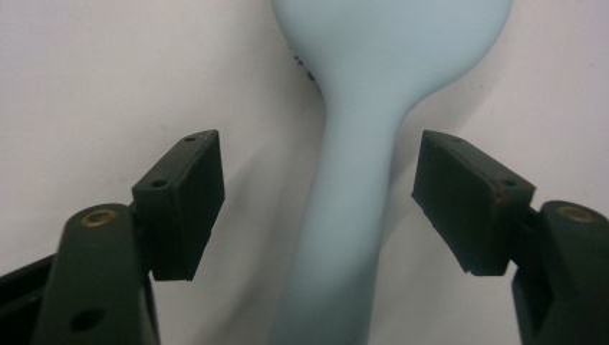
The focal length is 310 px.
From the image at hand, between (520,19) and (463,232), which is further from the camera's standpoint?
(520,19)

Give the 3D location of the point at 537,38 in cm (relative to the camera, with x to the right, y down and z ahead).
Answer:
(9.4, -5.5, 12.5)

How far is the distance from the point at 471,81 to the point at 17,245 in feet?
0.580

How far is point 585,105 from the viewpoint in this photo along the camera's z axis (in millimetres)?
122

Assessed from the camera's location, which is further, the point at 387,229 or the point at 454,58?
the point at 387,229

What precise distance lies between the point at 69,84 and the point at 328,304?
122mm

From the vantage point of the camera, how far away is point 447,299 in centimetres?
10.9

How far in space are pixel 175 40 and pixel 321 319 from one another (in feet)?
0.365

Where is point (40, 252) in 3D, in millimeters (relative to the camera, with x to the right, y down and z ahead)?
(-92, 28, 108)

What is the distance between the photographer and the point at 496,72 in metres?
0.122

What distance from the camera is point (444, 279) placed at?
0.110m

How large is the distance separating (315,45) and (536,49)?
9.9cm

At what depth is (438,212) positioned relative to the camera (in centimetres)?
8.9

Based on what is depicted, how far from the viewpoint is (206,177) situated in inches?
3.33

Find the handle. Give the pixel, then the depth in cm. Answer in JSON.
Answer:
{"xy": [355, 189], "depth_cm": 8.5}

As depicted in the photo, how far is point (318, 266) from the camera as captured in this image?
8.3 centimetres

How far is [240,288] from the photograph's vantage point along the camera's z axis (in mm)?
107
